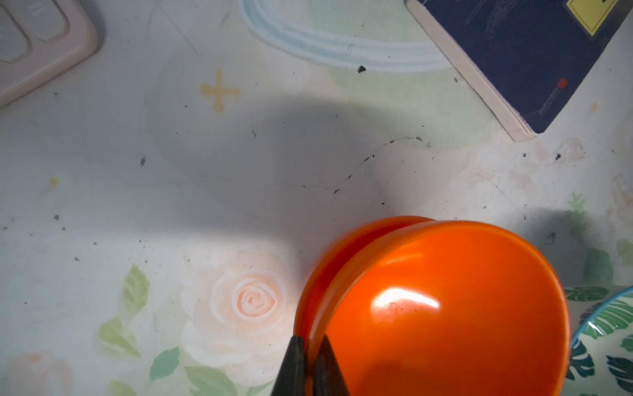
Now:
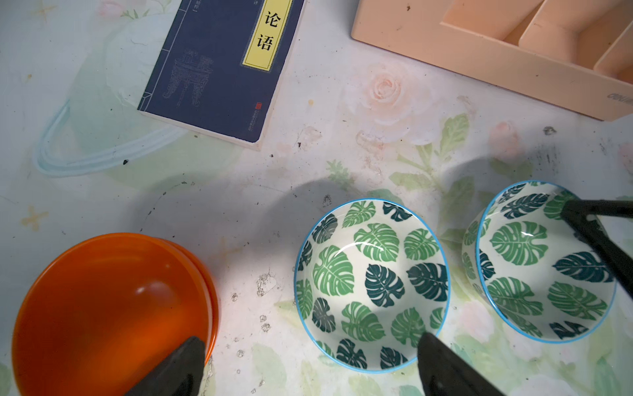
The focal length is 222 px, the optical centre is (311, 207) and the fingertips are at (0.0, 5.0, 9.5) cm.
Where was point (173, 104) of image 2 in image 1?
[461, 17]
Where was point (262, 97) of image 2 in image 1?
[571, 73]
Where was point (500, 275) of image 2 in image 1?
out of view
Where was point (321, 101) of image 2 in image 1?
[604, 111]
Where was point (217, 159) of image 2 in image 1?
[466, 127]
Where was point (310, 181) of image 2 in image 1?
[546, 208]
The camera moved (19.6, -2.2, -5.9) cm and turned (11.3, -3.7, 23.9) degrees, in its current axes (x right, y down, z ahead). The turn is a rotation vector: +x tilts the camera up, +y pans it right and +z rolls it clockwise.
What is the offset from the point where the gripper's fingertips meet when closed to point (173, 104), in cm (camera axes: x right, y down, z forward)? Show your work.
Match in image 1: (461, 17)
Lens distortion: small
Corrected for the turn = (461, 17) rotated by (-11.3, 3.7, -23.9) degrees = (385, 38)
Parallax in x = 385 - 173 = 212 px
Pixels from centre = 385 - 311 = 74 px
Depth = (focal length * move right - pixels from centre * move ahead) / parallax = (222 * 19.6 - 74 * (-5.9)) / 212 = (4351.2 - (-436.6)) / 212 = 4787.8 / 212 = 22.6 cm
Right of the camera: about -14.1 cm
Down from the camera: about -9.8 cm
From the fingertips = (right, down, depth) - fingertips = (-14.1, -9.8, 22.6) - (0.0, 5.0, 9.5) = (-14.1, -14.8, 13.1) cm
Between the fingers? no
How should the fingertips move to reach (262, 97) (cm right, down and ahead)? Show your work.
Match in image 1: (571, 73)
Lens distortion: small
Corrected for the turn = (571, 73) rotated by (-11.3, 3.7, -23.9) degrees = (503, 33)
Parallax in x = 503 - 262 = 241 px
Pixels from centre = 503 - 311 = 192 px
Depth = (focal length * move right - pixels from centre * move ahead) / parallax = (222 * 19.6 - 192 * (-5.9)) / 241 = (4351.2 - (-1132.8)) / 241 = 5484 / 241 = 22.8 cm
Right of the camera: about -4.9 cm
Down from the camera: about -10.6 cm
From the fingertips = (right, down, depth) - fingertips = (-4.9, -10.6, 22.8) - (0.0, 5.0, 9.5) = (-4.9, -15.6, 13.3) cm
Between the fingers? no
